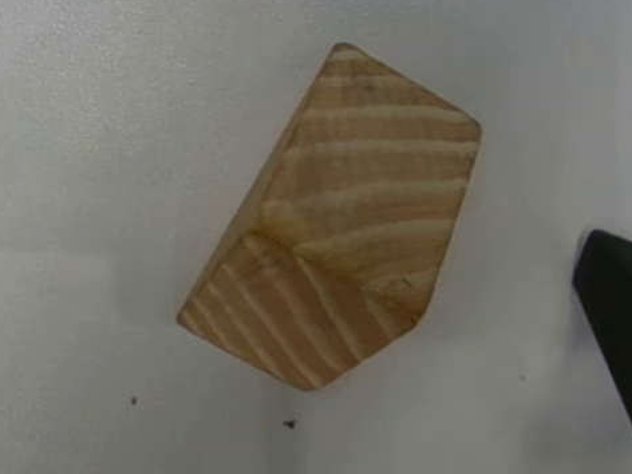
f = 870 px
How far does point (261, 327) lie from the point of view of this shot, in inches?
5 in
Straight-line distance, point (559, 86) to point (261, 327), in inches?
2 in
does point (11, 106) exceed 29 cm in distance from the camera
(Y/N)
N
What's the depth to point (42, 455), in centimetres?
14 cm
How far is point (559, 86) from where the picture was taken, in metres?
0.13 m
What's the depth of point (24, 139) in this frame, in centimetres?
12 cm
